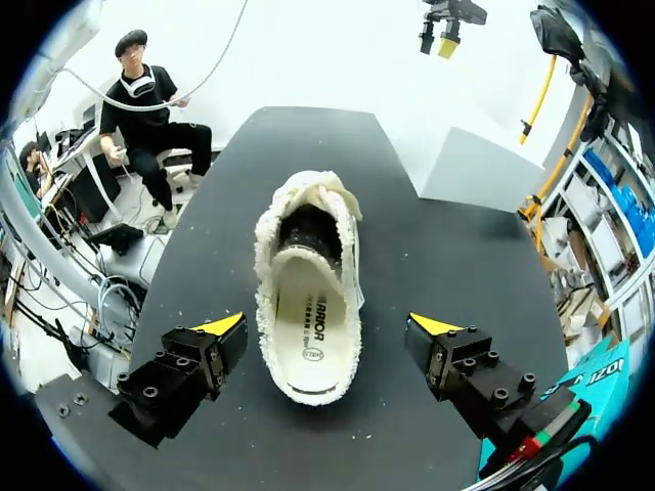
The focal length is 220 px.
If I'm looking through this camera, how far away is the shoe at (306, 297)? Use m.

0.191 m

How far is the shoe at (306, 297) to pixel (292, 332)? Use m.

0.036 m

Pixel (270, 417) — depth? Use m.

0.141 m

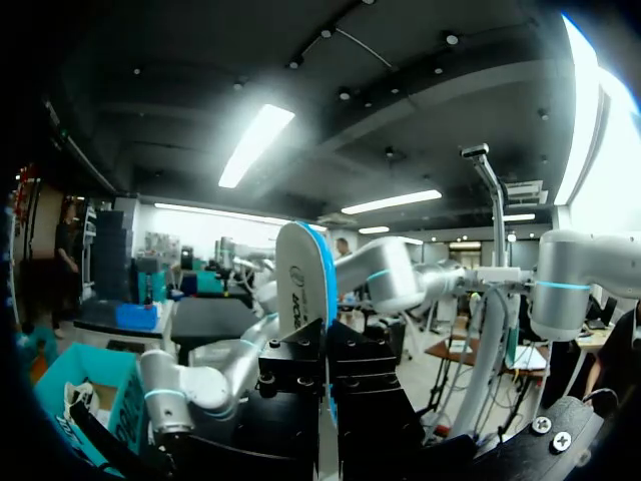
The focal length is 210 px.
If I'm looking through this camera, how far away is pixel (293, 213)? Use m.

5.179 m

How far is pixel (337, 151) to pixel (328, 90)? Use m.

1.237 m

Pixel (270, 211) — depth? Use m.

4.903 m

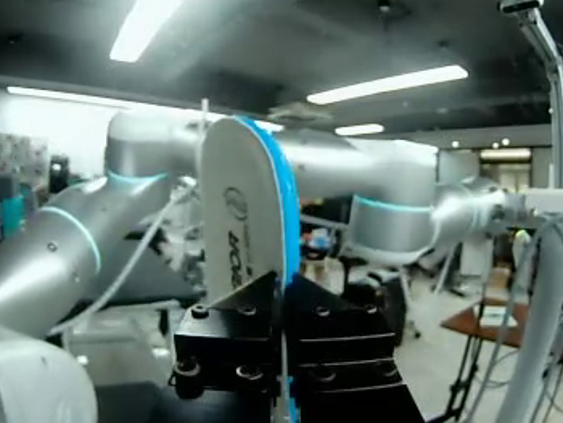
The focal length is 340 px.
If I'm looking through this camera, how far away is pixel (472, 327)? Use m.

1.086 m

How far is pixel (472, 327) to pixel (417, 287)? Use m.

3.011 m

Pixel (53, 140) — depth? Use m.

4.149 m

